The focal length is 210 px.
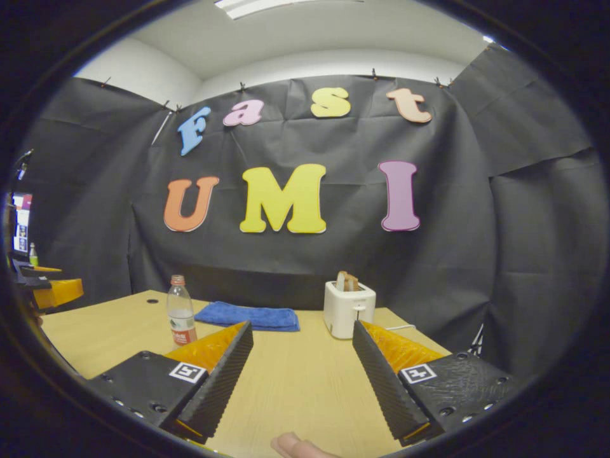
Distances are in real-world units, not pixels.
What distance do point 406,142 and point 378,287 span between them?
2.196 ft

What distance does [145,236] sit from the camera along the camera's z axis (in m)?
0.826

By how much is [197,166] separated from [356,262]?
91.0 centimetres

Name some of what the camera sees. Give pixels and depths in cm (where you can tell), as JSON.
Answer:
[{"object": "water bottle", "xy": [180, 312]}, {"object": "toaster", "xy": [347, 310], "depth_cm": 50.1}]

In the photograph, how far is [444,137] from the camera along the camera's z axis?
2.107 feet

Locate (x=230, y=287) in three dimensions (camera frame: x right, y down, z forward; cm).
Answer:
(-30.2, 27.0, 76.3)

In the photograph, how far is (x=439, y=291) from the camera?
61.3cm

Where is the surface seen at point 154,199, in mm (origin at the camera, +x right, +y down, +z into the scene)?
(-813, -186, 873)

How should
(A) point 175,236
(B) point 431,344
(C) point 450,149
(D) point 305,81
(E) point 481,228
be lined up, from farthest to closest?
(D) point 305,81 → (A) point 175,236 → (C) point 450,149 → (E) point 481,228 → (B) point 431,344

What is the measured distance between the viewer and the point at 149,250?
0.821 meters

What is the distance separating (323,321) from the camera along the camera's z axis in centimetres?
64.7

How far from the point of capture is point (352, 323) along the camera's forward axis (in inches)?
19.60

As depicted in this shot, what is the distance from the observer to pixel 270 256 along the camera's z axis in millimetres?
761

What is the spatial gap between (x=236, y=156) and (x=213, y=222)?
0.361 meters

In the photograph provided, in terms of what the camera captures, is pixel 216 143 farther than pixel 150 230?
Yes

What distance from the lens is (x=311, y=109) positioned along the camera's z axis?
0.845 m

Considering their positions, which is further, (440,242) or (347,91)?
(347,91)

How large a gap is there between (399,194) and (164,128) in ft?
4.986
